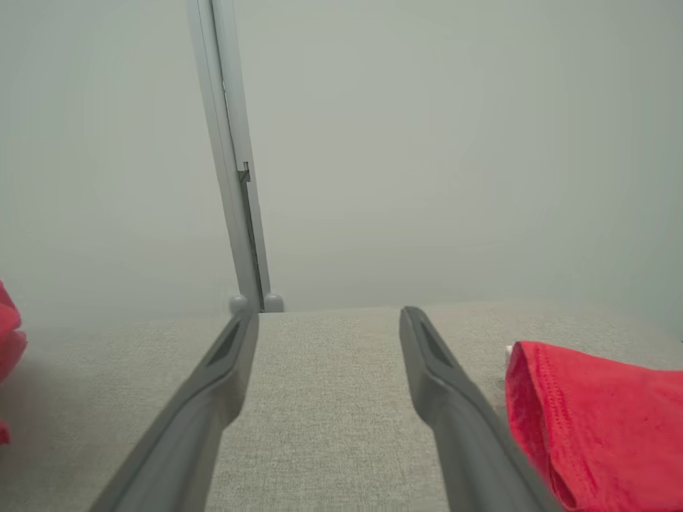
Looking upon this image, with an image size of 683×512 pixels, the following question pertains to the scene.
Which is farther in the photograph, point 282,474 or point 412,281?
point 412,281

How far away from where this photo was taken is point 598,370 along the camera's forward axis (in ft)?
0.679

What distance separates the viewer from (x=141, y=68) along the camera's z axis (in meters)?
0.568

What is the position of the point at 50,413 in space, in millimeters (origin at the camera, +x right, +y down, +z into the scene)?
(-215, 116, 236)

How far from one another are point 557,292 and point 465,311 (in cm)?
47.3

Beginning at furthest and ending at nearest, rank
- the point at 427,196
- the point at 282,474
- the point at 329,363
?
the point at 427,196
the point at 329,363
the point at 282,474

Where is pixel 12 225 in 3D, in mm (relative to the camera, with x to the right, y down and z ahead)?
(-634, -62, 637)

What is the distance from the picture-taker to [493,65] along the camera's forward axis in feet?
1.948

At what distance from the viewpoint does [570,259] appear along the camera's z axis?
718 mm

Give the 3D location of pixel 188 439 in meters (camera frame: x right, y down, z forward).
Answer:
(-0.028, 0.034, 0.060)

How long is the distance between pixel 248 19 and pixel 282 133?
17.0 centimetres

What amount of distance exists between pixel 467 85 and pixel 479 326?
1.422 feet

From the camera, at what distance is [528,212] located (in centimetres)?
68.0

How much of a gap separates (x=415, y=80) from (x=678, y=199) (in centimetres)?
54.7

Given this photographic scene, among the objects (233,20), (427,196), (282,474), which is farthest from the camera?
(427,196)

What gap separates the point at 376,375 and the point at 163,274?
57.6cm

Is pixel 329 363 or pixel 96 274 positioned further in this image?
pixel 96 274

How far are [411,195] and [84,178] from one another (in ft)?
1.951

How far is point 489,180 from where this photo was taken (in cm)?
65.7

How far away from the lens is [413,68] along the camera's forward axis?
59.2 cm

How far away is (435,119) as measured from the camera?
2.031 feet

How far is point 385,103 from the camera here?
607mm
